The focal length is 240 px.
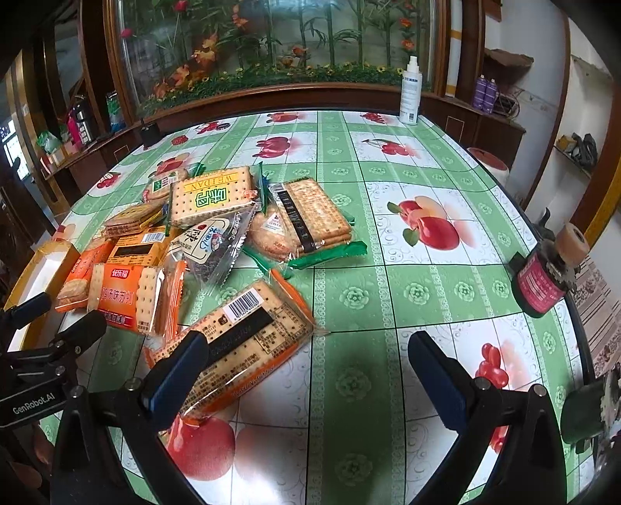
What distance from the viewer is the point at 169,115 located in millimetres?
966

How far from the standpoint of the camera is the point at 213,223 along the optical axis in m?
0.178

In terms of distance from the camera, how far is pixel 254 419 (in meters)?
0.124

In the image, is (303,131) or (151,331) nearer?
(151,331)

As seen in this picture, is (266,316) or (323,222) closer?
(266,316)

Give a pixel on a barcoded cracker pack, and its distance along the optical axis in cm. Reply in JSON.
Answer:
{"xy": [241, 342], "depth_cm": 13.9}

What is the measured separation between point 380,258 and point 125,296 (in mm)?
220

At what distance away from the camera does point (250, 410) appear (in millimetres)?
128

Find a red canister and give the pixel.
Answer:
(542, 279)

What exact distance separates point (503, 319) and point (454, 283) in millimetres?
60

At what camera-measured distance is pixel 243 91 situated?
3.098 feet

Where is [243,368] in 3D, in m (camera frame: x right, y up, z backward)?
(-0.038, -0.063, -0.129)

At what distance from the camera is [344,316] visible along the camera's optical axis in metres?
0.170

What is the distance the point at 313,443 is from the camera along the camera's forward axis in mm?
114

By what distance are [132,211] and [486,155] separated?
1.414 meters

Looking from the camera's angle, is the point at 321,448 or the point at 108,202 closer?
the point at 321,448

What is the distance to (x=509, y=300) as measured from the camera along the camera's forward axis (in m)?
0.163

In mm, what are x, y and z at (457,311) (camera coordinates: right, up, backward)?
(121, -39, -162)

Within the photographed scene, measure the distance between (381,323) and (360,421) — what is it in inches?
2.80
